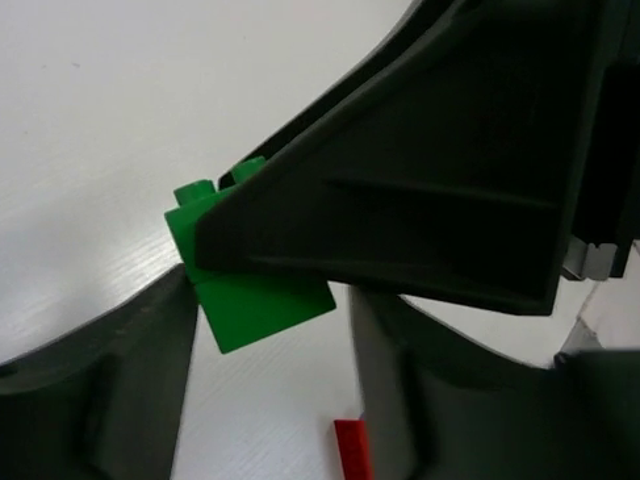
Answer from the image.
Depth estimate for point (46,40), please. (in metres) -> Maybe 0.371 metres.
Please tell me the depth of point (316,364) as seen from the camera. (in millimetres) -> I'd estimate 424 millimetres.
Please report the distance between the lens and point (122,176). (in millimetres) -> Roughly 377 millimetres from the viewpoint.
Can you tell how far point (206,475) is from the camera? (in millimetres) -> Maybe 354 millimetres.
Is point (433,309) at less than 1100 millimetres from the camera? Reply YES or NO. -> YES
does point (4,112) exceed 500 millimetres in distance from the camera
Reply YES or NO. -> NO
